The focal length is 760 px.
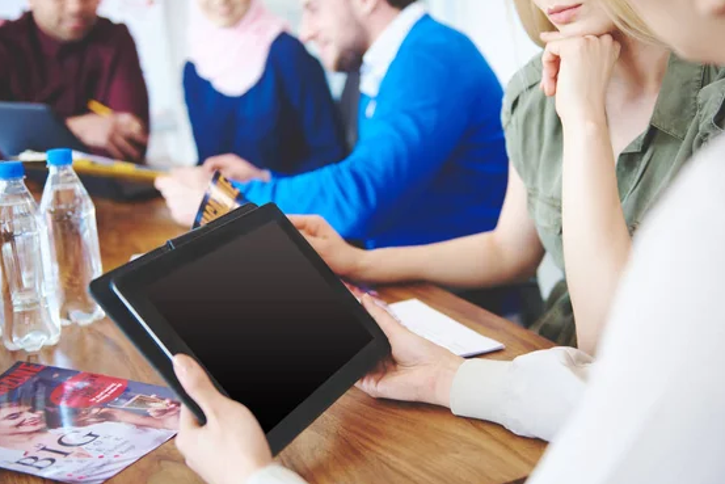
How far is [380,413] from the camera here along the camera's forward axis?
31.7 inches

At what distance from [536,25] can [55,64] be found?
6.50 feet

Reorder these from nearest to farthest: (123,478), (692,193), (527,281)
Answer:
(692,193) → (123,478) → (527,281)

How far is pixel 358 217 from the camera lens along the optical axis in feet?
5.66

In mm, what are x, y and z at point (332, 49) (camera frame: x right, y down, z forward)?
(-89, -572, 2256)

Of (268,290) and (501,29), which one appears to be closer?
(268,290)

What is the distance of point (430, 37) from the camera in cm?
180

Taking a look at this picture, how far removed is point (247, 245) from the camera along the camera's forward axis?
32.0 inches

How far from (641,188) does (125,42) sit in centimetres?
231

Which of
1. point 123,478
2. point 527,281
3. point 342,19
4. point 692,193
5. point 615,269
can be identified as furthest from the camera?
point 342,19

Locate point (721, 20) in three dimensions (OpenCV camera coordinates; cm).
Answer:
(21, -13, 44)

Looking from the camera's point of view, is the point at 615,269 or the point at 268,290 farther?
the point at 615,269

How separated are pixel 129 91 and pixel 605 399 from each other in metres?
2.71

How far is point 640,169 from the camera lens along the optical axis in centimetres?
114

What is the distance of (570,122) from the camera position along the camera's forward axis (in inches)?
41.7

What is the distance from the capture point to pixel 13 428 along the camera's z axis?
0.79 m

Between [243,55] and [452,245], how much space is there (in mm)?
1856

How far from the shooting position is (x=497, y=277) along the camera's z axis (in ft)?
4.52

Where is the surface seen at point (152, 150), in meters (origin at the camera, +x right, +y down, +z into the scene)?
(-0.85, -0.37, 3.10)

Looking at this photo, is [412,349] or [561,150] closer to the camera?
[412,349]

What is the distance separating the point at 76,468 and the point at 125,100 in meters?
2.34

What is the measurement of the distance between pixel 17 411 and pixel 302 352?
0.32 meters

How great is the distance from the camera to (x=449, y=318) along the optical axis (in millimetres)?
1072
